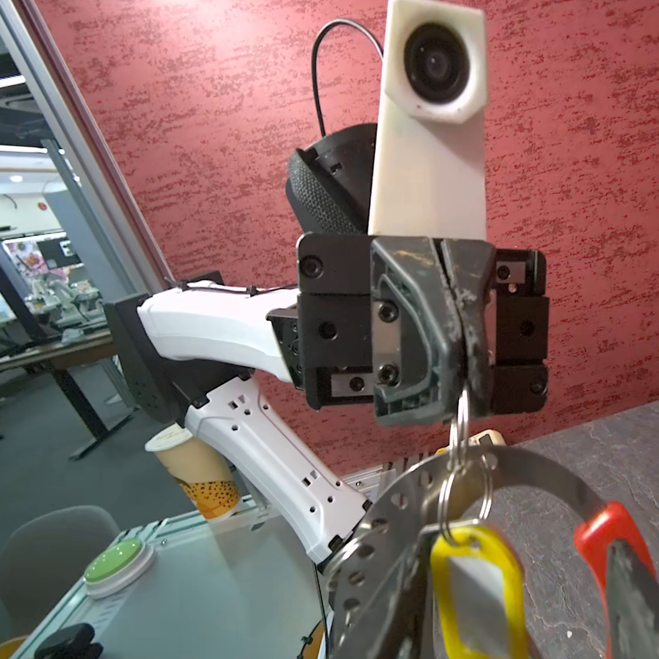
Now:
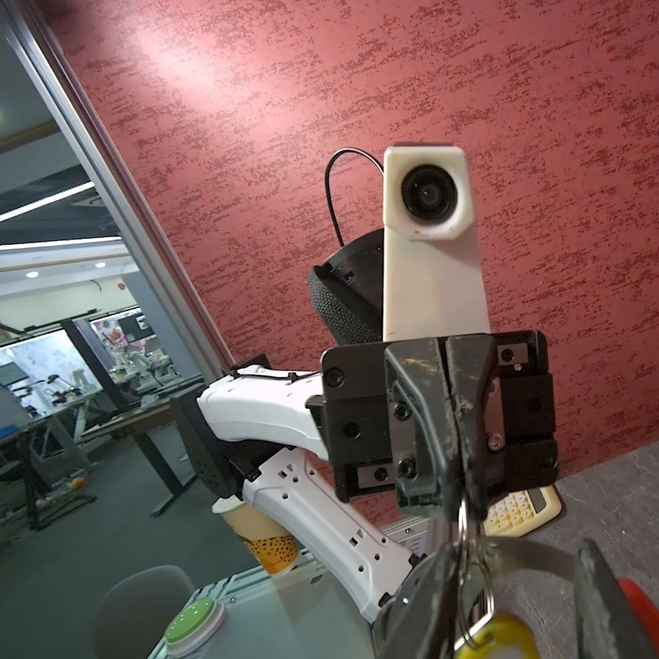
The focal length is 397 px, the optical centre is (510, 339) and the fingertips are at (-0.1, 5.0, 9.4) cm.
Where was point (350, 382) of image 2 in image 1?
[329, 275]
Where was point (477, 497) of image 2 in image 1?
[479, 388]
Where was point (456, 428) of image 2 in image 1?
[458, 315]
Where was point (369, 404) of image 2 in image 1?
[349, 303]
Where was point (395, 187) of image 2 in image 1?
[399, 47]
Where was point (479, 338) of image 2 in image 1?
[477, 243]
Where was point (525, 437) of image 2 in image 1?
[515, 360]
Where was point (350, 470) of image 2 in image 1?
[323, 375]
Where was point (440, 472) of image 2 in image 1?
[439, 358]
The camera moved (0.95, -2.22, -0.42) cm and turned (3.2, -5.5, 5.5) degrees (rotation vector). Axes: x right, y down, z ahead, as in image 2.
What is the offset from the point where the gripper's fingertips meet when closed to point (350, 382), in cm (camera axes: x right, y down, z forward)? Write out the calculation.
Match in image 1: (329, 275)
Lens distortion: small, but non-square pixels can throw off triangulation
Estimated depth ≈ 16.3 cm
Right of the camera = (x - centre x) * depth / focal length = (350 - 510) * 16.3 / 397 = -6.6 cm
Down from the camera = (y - centre y) * depth / focal length = (382 - 339) * 16.3 / 397 = 1.8 cm
Offset = (right, down, depth) - fingertips = (-6.6, 1.8, 16.3) - (-0.1, 5.0, 9.4) = (-6.5, -3.2, 6.9) cm
Would closing now pinch that exact spot? no
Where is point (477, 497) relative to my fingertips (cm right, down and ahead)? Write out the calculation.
Match in image 1: (479, 388)
Lens distortion: small, but non-square pixels can throw off triangulation
Estimated depth ≈ 9.9 cm
Right of the camera ≈ -0.8 cm
Down from the camera ≈ 3.7 cm
Offset = (right, down, depth) - fingertips = (-0.8, 3.7, 9.9) - (-0.1, 5.0, 9.4) = (-0.7, -1.3, 0.5) cm
Would closing now pinch that exact spot? maybe
